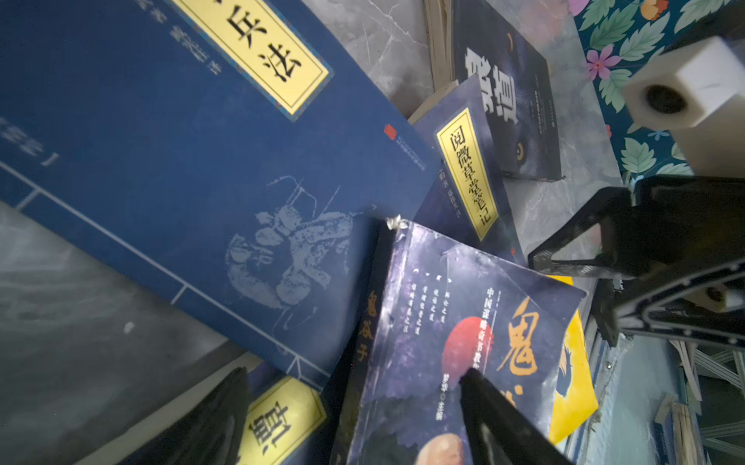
Question: With columns numbered from the right edge, is the column shift that would bring the navy book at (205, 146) to the centre positive or negative?
Answer: negative

Question: Which side, left or right, should the arm veer to avoid clipping the navy book?
Answer: right

